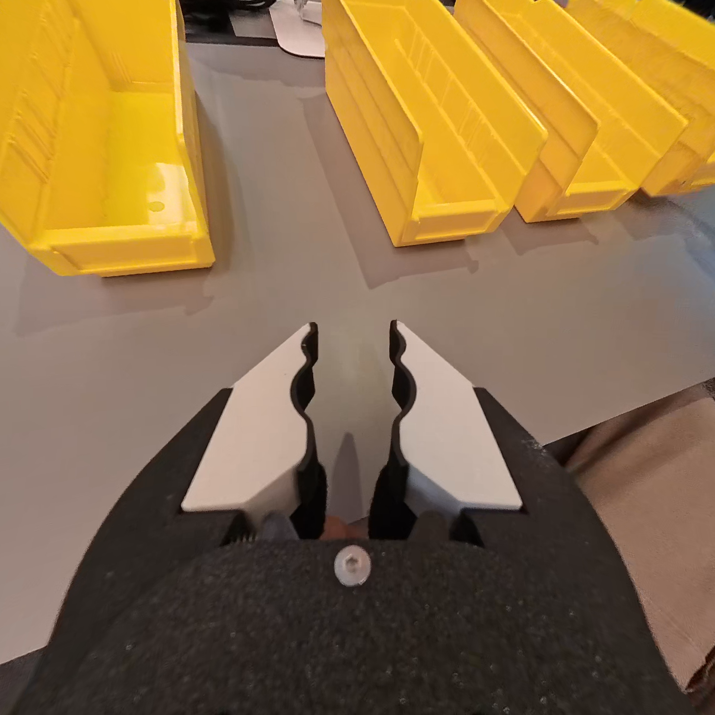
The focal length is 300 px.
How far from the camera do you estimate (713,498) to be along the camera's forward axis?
0.869 feet

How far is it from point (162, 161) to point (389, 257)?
235 millimetres

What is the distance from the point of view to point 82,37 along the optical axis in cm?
27.7

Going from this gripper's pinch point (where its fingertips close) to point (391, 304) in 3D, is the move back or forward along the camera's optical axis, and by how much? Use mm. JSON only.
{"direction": "forward", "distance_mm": 106}

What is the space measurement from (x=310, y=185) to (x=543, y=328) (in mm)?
265

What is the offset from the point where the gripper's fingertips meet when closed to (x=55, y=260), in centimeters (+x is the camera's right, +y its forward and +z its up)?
(-18.6, 3.2, 4.5)

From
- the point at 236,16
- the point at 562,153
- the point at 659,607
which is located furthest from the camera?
the point at 236,16

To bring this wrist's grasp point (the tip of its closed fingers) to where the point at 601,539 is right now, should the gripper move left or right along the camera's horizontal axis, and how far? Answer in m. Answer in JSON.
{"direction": "right", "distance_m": 0.046}

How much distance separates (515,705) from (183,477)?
6.8cm

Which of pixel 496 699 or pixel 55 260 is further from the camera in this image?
pixel 55 260

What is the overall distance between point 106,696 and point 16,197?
24.6cm

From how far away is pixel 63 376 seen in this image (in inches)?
7.65

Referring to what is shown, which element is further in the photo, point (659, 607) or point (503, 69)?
point (503, 69)

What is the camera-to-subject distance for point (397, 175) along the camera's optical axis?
235mm

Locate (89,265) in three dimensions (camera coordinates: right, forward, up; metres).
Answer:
(-0.176, 0.196, 0.060)

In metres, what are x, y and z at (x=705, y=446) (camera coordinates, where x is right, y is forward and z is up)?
(0.337, 0.290, -0.086)

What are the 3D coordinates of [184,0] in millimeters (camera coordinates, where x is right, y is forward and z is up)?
(-225, 389, 463)

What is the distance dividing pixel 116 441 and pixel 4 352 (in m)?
0.098

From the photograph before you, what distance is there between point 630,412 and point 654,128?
0.272 metres

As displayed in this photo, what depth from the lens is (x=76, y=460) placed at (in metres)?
0.176

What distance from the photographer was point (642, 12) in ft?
1.258

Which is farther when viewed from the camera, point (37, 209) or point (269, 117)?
point (269, 117)

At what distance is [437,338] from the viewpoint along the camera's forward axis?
252 millimetres

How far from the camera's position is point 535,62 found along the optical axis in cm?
27.6

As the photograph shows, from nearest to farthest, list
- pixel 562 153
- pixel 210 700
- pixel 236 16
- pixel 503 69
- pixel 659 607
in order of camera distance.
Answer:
pixel 210 700
pixel 659 607
pixel 562 153
pixel 503 69
pixel 236 16

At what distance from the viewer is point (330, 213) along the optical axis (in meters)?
0.293

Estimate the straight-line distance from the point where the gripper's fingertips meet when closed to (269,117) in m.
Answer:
0.335
